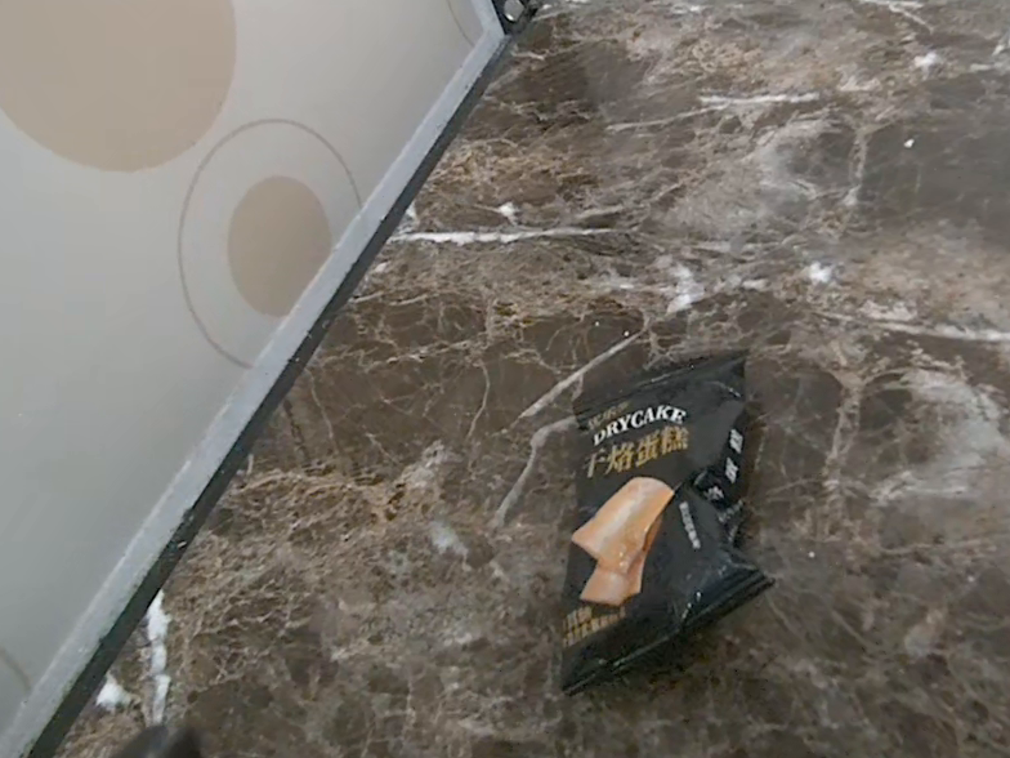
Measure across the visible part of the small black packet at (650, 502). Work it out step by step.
Actual size ≈ 6.6 cm
Opposite edges: (637, 382), (666, 650)
Size in pixels = sqrt((666 - 637)^2 + (650 - 382)^2) = 270 px
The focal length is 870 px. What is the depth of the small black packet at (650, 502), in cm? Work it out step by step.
Depth = focal length * actual size / size in pixels = 870 * 6.6 / 270 = 21.3 cm
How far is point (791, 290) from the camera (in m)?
0.268
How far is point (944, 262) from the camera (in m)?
0.259
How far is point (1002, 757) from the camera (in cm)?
17.4
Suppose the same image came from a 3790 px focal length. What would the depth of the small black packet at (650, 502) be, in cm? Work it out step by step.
Depth = focal length * actual size / size in pixels = 3790 * 6.6 / 270 = 92.6 cm
